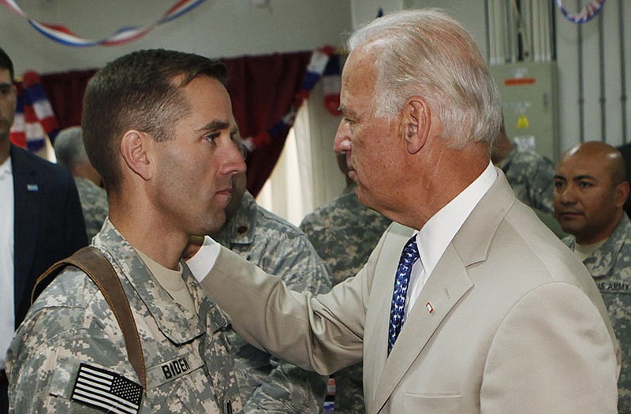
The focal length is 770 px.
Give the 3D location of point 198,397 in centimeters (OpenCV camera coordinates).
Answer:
(-23, 38, 154)

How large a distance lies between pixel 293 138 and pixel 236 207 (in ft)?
16.6

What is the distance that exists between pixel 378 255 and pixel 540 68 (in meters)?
4.36

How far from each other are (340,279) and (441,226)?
171cm

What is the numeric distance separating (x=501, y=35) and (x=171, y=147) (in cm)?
496

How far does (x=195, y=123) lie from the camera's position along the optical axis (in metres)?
1.64

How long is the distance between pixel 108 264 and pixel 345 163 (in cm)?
208

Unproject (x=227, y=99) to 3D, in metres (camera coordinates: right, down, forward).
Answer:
(-0.20, -0.24, 1.73)

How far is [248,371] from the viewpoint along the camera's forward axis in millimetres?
2352

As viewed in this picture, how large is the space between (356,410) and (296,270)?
98cm

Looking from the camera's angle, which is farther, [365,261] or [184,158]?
[365,261]

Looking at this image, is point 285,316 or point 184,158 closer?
point 184,158

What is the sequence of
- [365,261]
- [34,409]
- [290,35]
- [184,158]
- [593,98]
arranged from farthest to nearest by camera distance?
[290,35], [593,98], [365,261], [184,158], [34,409]

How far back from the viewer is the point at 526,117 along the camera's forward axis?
5.96 meters

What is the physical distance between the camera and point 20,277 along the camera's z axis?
2.78 metres

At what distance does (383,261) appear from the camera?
1.97 metres

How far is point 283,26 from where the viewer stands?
297 inches

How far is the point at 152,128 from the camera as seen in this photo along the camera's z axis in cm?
161

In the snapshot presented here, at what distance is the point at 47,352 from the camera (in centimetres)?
133

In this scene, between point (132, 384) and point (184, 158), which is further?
point (184, 158)

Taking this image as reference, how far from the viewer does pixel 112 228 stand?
5.31ft

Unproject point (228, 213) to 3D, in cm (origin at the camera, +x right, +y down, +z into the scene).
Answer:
(-29, 2, 256)

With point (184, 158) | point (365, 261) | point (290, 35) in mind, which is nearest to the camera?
point (184, 158)
